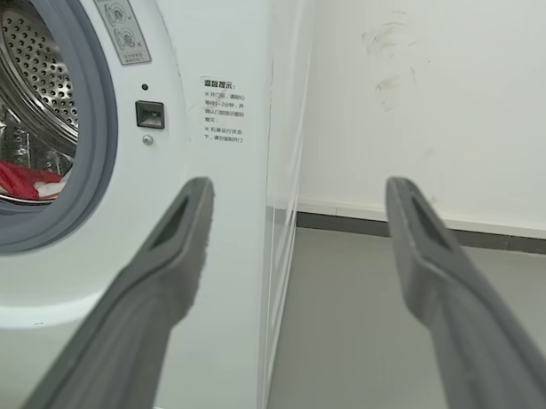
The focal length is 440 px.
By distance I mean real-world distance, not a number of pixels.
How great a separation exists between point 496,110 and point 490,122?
28mm

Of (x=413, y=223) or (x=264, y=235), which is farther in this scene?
(x=264, y=235)

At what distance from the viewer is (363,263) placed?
97.3 centimetres

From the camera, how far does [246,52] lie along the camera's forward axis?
29.5cm

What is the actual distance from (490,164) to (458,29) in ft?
0.972

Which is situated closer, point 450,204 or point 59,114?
point 59,114

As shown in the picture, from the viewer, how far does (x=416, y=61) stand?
0.836 meters

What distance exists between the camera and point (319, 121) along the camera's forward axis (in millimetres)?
934

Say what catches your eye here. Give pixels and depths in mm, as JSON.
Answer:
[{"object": "clothes", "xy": [3, 173], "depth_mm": 565}]

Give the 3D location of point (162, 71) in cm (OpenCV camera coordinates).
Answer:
(-8.4, -10.2, 33.0)

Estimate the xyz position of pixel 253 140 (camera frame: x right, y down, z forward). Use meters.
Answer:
(-0.015, -0.049, 0.328)

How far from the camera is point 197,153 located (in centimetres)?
34.0

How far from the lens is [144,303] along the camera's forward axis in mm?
79

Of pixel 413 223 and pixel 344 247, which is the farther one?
pixel 344 247

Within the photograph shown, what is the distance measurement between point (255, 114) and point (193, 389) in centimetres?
32.2

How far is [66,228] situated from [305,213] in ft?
2.249

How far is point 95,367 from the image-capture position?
0.068 metres

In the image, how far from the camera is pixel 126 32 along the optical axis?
32.0 cm
